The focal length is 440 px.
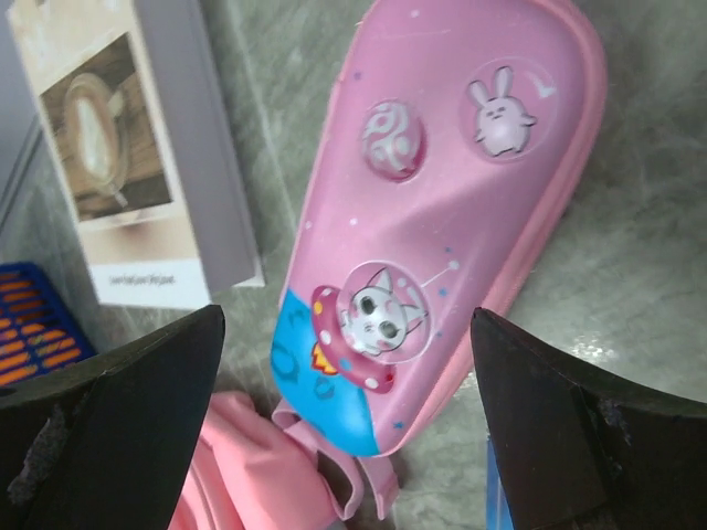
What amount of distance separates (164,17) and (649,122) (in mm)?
243

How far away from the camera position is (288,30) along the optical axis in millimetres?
226

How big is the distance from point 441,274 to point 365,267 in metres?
0.036

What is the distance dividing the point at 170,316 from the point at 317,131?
23.0 cm

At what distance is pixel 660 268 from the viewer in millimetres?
161

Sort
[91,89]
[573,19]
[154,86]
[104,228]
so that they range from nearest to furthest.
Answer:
[573,19] < [154,86] < [91,89] < [104,228]

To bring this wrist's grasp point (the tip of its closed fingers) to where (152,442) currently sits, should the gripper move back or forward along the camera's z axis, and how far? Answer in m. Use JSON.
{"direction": "back", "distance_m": 0.049}

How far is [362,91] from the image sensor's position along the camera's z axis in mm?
168

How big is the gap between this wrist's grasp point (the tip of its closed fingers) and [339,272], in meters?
0.052

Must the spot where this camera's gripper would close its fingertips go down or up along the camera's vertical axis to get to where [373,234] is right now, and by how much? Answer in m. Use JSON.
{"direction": "up", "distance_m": 0.030}

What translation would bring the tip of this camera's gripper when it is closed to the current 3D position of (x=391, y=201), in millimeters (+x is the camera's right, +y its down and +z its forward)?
(17, -43, 24)

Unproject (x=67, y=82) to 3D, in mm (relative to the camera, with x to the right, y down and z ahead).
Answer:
(-192, -117, 279)

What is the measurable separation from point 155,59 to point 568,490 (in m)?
0.263

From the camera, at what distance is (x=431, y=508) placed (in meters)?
0.260

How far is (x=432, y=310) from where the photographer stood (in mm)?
175

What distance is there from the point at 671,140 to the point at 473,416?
153mm

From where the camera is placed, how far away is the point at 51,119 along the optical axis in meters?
0.306

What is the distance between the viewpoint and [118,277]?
12.30 inches

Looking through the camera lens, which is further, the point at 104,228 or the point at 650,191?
the point at 104,228

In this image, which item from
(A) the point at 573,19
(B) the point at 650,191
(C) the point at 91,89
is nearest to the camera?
(A) the point at 573,19

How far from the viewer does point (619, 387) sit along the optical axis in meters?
0.079

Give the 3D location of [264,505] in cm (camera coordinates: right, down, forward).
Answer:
(-6.0, 14.9, 26.4)

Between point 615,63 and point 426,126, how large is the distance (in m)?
0.070

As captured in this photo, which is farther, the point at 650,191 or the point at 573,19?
the point at 650,191

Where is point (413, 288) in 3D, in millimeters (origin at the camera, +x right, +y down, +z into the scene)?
(21, 11, 177)

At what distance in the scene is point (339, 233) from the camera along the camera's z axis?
0.193m

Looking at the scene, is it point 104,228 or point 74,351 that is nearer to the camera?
point 104,228
